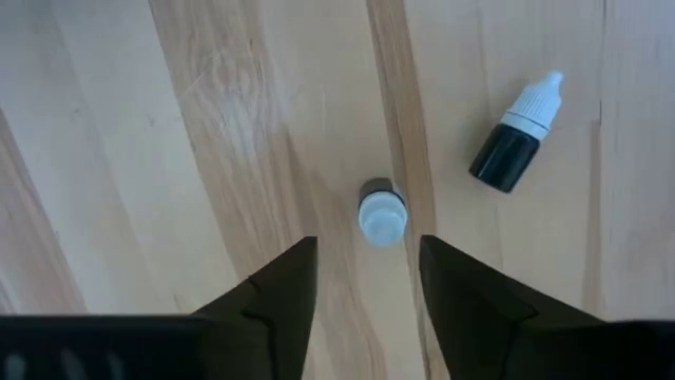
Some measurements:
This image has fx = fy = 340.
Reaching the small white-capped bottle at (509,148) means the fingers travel 5.6cm to the right, 2.6cm up and 3.5cm forward.
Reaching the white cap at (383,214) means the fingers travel 0.5cm to the right, 0.6cm up and 1.7cm forward.
